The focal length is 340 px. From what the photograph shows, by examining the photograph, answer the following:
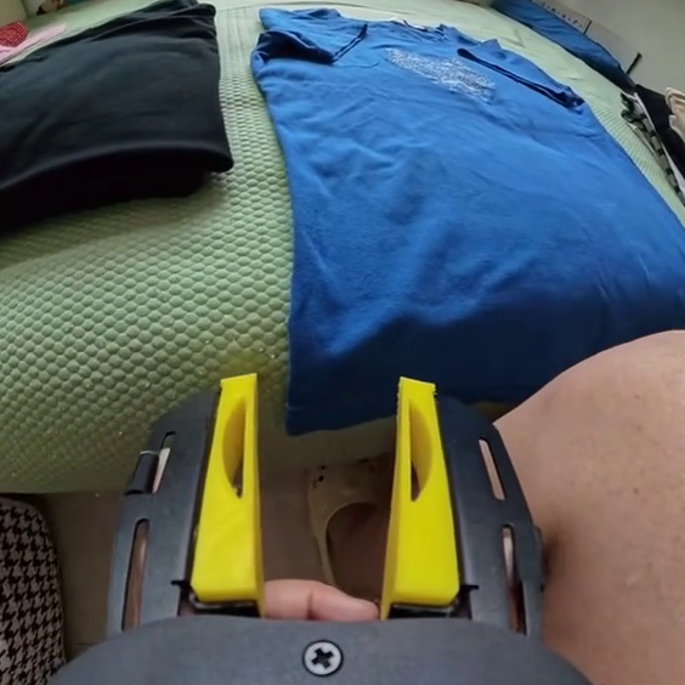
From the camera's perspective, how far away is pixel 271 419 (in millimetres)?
222

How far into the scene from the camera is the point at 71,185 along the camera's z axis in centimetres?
19.1

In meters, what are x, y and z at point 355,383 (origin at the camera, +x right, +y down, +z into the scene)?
(0.008, 0.026, 0.224)

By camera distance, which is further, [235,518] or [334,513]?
[334,513]

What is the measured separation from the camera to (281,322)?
0.21m

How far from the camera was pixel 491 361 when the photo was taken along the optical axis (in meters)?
0.25

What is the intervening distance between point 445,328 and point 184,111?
267 millimetres

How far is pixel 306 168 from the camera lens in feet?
0.80

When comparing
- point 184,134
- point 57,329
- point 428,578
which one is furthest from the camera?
point 184,134

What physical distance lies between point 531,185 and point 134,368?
0.36 m

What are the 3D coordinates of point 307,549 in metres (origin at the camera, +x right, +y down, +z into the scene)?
(-0.067, 0.401, 0.583)

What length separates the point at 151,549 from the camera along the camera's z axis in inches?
2.29

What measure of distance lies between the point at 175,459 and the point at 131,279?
0.17 metres

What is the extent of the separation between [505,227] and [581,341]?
121 millimetres

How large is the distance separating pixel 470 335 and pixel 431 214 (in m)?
0.10

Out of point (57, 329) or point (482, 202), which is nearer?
point (57, 329)

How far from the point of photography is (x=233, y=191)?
0.803 ft

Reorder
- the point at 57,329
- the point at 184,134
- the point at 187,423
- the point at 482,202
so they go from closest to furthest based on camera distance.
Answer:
the point at 187,423
the point at 57,329
the point at 184,134
the point at 482,202

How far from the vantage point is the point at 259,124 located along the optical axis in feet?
0.91

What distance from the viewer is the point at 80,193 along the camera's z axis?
20.0 centimetres

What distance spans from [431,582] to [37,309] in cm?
26.5

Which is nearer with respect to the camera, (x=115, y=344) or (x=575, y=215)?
(x=115, y=344)

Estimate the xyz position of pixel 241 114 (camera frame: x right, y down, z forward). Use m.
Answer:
(-0.094, -0.223, 0.286)
